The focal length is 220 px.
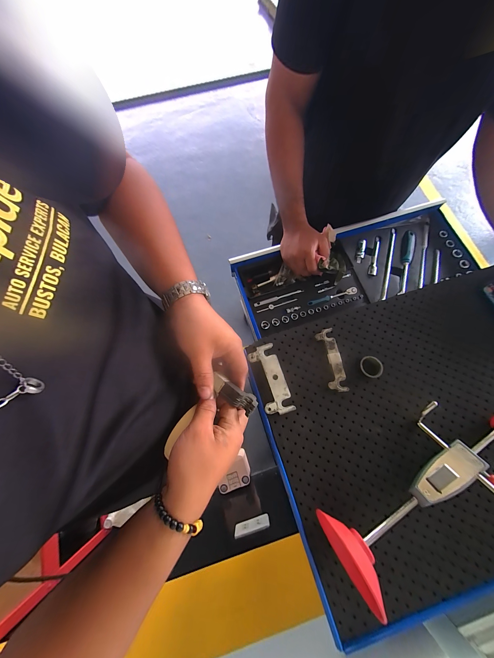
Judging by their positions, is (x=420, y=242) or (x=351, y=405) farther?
(x=420, y=242)

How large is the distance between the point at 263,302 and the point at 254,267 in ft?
0.348

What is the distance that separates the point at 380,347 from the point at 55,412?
1.599 ft

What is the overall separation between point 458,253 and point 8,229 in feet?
2.660

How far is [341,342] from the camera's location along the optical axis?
1.424 ft

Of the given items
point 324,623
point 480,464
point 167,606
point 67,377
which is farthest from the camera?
point 167,606

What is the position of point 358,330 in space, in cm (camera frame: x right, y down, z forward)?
(22.3, 0.2, 43.9)

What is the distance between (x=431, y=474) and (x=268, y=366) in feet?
0.952

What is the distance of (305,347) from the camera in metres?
0.433

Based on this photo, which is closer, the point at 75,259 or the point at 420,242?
the point at 75,259

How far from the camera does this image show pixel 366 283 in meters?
0.556

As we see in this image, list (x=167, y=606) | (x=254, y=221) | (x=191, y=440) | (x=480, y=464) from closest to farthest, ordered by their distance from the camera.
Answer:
(x=191, y=440), (x=480, y=464), (x=167, y=606), (x=254, y=221)

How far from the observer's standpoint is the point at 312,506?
0.360 metres

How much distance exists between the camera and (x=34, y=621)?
0.670 ft

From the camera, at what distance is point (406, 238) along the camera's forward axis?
0.583 m

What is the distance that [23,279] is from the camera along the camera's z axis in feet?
0.478

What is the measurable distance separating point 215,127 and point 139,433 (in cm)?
251.3

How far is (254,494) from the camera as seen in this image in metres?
1.003

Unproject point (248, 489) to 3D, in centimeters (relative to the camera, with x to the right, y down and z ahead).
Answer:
(0.8, 75.3, 102.5)

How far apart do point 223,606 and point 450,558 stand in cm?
48.1

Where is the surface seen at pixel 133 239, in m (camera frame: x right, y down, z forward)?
(-0.156, -0.124, 0.301)

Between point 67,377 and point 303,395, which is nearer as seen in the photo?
point 67,377

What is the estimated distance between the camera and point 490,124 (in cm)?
42.7
